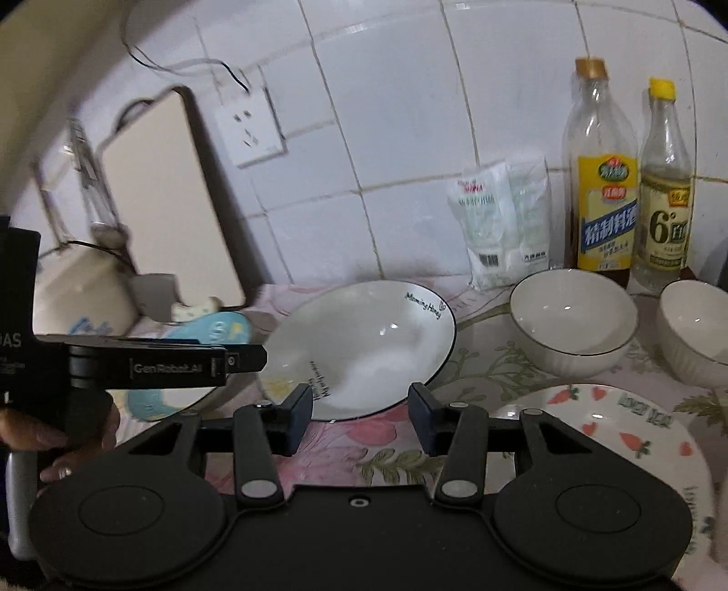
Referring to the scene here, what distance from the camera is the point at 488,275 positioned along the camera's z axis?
369 mm

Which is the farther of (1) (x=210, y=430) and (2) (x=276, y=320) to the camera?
(2) (x=276, y=320)

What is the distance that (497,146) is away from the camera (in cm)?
32.3

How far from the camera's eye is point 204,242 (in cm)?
47.2

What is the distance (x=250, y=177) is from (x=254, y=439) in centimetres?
44.3

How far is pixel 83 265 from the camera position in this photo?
1.566 feet

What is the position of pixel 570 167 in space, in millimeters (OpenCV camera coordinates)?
(243, -169, 306)

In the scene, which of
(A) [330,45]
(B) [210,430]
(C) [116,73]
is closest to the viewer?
(B) [210,430]

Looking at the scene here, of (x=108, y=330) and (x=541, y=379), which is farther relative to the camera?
(x=108, y=330)

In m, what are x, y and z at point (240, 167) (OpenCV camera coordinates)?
(-0.166, -0.210, 0.429)

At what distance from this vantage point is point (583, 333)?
280 millimetres

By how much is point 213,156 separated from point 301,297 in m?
0.252

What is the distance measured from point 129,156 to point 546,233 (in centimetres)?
63.2

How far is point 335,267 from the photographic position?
1.624ft

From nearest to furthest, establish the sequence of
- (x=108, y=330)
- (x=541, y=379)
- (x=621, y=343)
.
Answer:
1. (x=621, y=343)
2. (x=541, y=379)
3. (x=108, y=330)

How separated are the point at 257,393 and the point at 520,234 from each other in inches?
13.28

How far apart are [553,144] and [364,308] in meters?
0.297

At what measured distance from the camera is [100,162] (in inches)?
18.02

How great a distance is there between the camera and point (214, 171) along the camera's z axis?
1.421ft

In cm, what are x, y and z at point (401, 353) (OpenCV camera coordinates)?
(4.4, 3.9, 34.4)

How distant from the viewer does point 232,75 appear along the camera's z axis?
32.9cm

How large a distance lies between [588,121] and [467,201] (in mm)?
166
